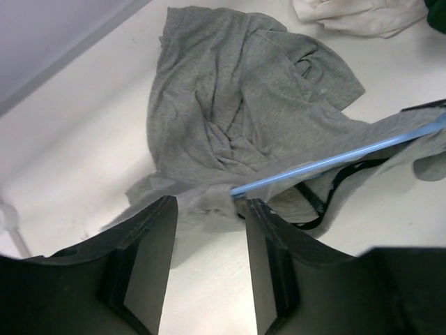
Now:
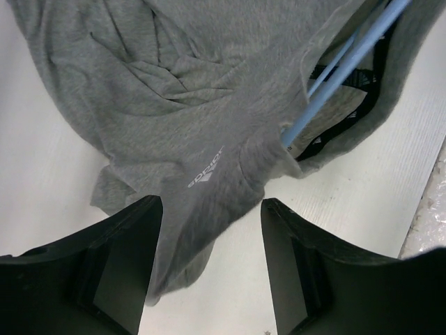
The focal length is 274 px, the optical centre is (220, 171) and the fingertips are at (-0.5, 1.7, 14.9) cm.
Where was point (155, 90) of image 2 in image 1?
[212, 148]
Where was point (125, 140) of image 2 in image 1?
[173, 167]
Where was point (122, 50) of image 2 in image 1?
[208, 111]
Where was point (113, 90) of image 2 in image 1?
[187, 132]
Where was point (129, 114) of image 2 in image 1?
[187, 152]
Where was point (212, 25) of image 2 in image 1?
[274, 129]
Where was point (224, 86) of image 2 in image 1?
[256, 169]
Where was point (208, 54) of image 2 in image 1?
[261, 145]
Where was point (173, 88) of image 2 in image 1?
[225, 154]
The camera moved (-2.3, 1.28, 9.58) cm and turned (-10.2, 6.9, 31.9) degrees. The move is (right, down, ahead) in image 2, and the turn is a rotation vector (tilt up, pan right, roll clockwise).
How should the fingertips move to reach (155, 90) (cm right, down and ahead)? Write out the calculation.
Match in image 1: (212, 148)
Lens distortion: small
Corrected for the turn = (212, 148) rotated by (10.2, -6.9, -31.9) degrees = (154, 117)
Parallax in y = 117 − 90 = 27 px
Pixels from centre = 117 − 171 = -54 px
Depth = (focal length × move down − pixels from centre × move ahead) ÷ parallax = (274 × 1.28 − (-54) × 9.58) ÷ 27 = (350.72 − (-517.32)) ÷ 27 = 868.04 ÷ 27 = 32.1 cm
Right of the camera = (x − centre x) × depth ÷ focal length = (155 − 220) × 32.1 ÷ 274 = -7.6 cm
Down from the camera = (y − centre y) × depth ÷ focal length = (90 − 171) × 32.1 ÷ 274 = -9.5 cm
From the fingertips = (right, down, depth) − fingertips = (-7.6, -9.5, 32.1) − (-0.5, 1.7, 14.9) = (-7.1, -11.2, 17.2) cm
Between the fingers? no
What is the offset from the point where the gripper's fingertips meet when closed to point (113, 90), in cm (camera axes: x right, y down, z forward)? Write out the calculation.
Match in image 1: (187, 132)
Lens distortion: small
Corrected for the turn = (187, 132) rotated by (10.2, -6.9, -31.9) degrees = (122, 116)
Parallax in y = 116 − 90 = 26 px
Pixels from centre = 116 − 171 = -55 px
Depth = (focal length × move down − pixels from centre × move ahead) ÷ parallax = (274 × 1.28 − (-55) × 9.58) ÷ 26 = (350.72 − (-526.9)) ÷ 26 = 877.62 ÷ 26 = 33.8 cm
Right of the camera ≈ -13.3 cm
Down from the camera ≈ -10.2 cm
From the fingertips = (right, down, depth) − fingertips = (-13.3, -10.2, 33.8) − (-0.5, 1.7, 14.9) = (-12.8, -11.9, 18.9) cm
Between the fingers? no
